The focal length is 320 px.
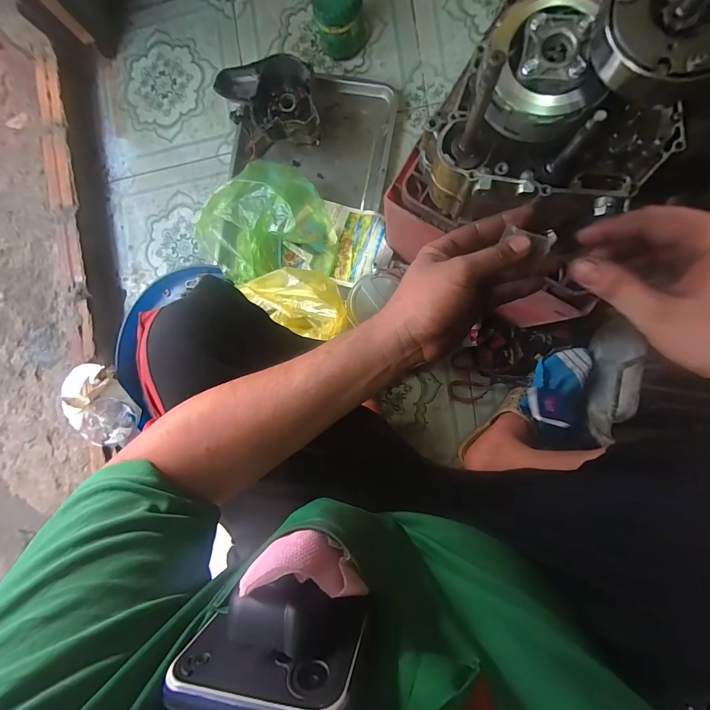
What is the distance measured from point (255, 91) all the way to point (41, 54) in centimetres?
53.4

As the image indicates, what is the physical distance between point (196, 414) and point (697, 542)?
0.63 meters

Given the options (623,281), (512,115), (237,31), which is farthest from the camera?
(237,31)

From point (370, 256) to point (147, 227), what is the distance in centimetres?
55.0

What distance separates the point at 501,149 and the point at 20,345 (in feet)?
3.66

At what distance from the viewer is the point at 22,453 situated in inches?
31.76

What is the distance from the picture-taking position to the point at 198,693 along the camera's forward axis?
0.13 m

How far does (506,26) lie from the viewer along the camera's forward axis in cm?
28.5

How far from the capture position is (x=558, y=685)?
0.17 metres

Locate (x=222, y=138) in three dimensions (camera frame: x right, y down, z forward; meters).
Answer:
(-0.313, -0.512, 0.763)

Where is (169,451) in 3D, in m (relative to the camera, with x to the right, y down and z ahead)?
(-0.137, 0.071, 0.238)

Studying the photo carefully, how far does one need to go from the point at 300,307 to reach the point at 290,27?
678mm

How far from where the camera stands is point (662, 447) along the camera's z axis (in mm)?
476

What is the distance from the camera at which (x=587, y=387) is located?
0.60 meters

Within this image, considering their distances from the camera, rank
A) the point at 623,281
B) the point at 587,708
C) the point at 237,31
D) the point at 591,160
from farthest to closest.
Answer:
the point at 237,31 → the point at 591,160 → the point at 623,281 → the point at 587,708

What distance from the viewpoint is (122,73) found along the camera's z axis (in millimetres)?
772

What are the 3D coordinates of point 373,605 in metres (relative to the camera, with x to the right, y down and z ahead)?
(0.010, 0.134, 0.173)

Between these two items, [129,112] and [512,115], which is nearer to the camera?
[512,115]

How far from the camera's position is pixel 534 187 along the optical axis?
33.5cm

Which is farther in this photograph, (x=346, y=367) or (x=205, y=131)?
(x=205, y=131)

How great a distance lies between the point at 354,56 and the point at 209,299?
73.5 centimetres

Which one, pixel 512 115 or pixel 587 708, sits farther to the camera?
pixel 512 115

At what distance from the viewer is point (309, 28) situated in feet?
2.39
